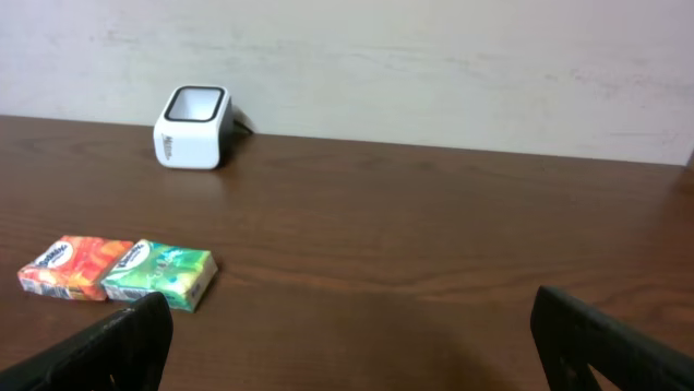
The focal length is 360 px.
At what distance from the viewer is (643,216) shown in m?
0.441

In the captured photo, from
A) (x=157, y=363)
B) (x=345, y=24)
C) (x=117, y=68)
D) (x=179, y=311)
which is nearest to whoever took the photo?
(x=157, y=363)

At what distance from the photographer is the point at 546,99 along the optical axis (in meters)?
0.541

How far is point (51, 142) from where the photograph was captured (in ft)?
1.800

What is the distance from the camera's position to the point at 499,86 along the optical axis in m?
0.536

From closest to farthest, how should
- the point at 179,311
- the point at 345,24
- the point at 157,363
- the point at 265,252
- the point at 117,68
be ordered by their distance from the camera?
the point at 157,363 → the point at 179,311 → the point at 265,252 → the point at 345,24 → the point at 117,68

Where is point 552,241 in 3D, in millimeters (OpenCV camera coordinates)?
(227, 51, 390)

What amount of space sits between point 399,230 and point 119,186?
14.09 inches

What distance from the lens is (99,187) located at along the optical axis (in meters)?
0.444

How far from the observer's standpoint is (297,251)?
0.359m

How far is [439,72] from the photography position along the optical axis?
530 millimetres

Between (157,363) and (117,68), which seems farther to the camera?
(117,68)

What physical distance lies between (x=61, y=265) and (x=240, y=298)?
0.147m

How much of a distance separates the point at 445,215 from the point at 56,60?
64.7cm

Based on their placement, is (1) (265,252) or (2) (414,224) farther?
(2) (414,224)

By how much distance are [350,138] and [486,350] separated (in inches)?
15.84

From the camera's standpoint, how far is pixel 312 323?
0.936 feet

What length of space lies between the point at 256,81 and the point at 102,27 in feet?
0.796

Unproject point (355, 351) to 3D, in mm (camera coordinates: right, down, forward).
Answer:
(6, 117, 266)

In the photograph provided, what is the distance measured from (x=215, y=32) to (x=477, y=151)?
0.448 metres

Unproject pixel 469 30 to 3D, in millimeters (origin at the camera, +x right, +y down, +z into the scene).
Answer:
(173, -233, 496)

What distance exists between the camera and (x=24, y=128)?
0.588m

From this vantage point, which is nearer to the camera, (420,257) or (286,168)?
(420,257)
